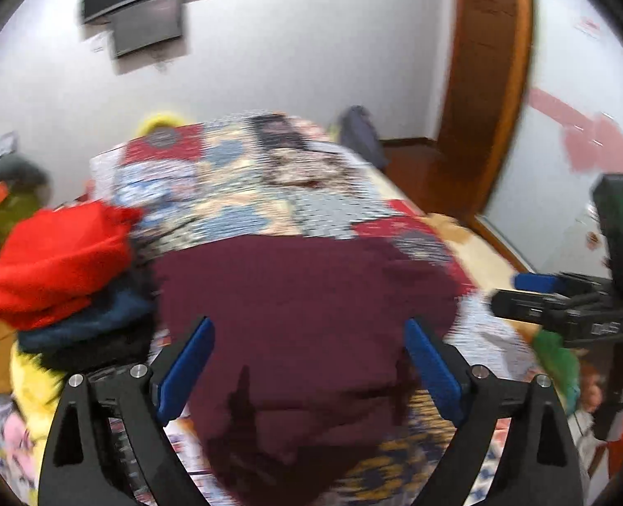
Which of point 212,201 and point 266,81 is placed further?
point 266,81

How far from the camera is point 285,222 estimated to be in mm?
406

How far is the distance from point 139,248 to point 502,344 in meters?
0.615

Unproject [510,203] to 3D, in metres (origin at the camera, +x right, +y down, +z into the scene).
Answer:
(0.971, -0.238, 0.938)

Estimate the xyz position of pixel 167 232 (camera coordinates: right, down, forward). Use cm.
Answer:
(-26.9, -3.8, 42.1)

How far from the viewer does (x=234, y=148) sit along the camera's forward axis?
0.618 meters

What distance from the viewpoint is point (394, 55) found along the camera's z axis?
52.02 inches

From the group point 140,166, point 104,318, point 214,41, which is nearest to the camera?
point 104,318

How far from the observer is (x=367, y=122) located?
1.461 meters

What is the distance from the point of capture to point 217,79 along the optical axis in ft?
3.570

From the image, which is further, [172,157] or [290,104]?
[290,104]

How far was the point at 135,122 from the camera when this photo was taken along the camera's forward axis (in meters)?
1.023

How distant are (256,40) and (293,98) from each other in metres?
0.450

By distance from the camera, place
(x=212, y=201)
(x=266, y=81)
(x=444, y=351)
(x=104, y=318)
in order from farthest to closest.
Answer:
(x=266, y=81) > (x=212, y=201) > (x=104, y=318) > (x=444, y=351)

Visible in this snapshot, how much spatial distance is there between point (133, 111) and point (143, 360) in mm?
1384

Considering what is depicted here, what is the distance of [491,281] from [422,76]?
6.410 ft

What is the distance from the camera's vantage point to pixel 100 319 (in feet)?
0.730

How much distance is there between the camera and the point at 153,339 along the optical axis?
280 mm

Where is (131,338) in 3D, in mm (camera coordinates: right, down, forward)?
(-239, 115, 262)

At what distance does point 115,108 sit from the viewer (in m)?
0.900

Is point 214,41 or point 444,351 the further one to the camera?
point 214,41

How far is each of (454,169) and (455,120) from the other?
0.420 meters

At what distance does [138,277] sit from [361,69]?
1730mm
